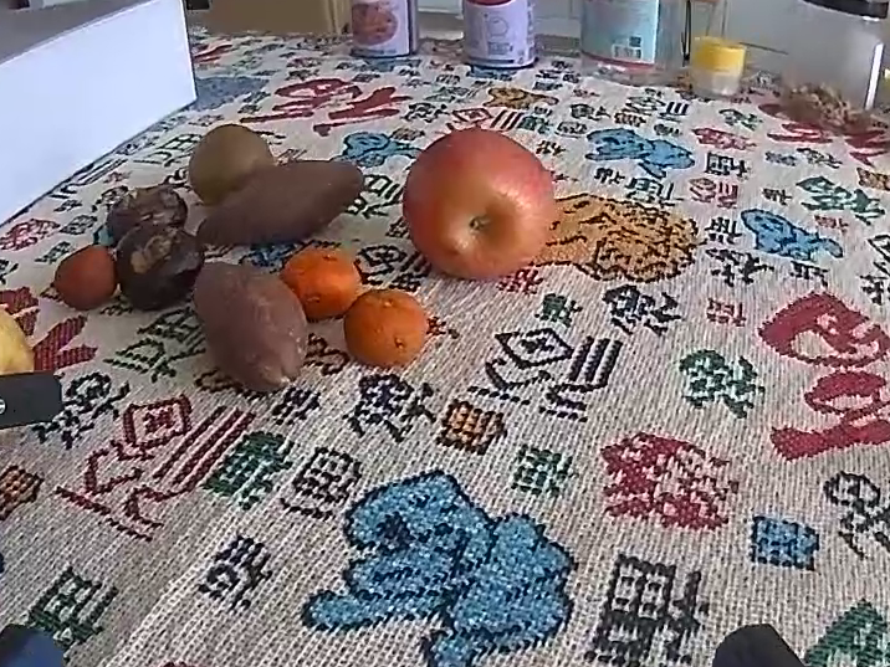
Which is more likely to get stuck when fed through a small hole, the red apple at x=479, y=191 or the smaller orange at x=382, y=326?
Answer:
the red apple
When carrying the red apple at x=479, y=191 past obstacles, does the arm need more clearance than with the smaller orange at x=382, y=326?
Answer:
yes
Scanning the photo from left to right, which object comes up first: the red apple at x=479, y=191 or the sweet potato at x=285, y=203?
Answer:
the sweet potato
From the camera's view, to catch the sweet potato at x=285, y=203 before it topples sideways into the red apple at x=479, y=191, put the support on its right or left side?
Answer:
right
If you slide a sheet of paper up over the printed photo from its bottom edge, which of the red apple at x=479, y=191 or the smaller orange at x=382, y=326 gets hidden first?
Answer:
the smaller orange
